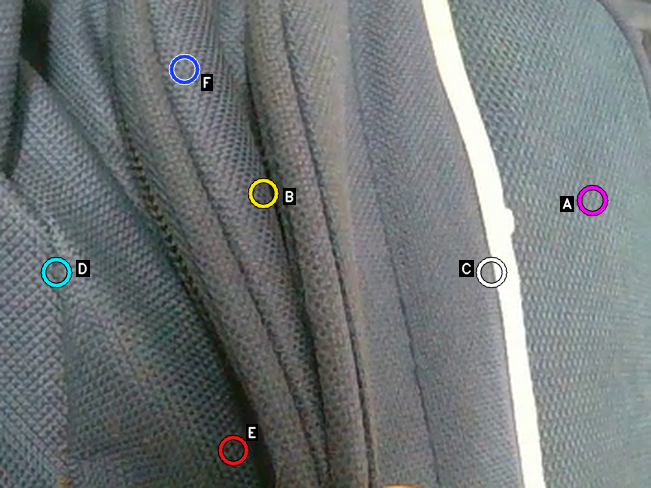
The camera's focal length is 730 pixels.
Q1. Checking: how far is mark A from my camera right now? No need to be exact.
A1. 15 cm.

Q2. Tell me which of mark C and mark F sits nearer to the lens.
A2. Mark F.

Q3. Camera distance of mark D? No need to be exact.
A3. 9 cm.

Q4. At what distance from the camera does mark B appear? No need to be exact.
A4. 9 cm.

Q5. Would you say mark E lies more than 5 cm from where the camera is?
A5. Yep.

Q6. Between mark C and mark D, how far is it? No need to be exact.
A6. 7 cm.

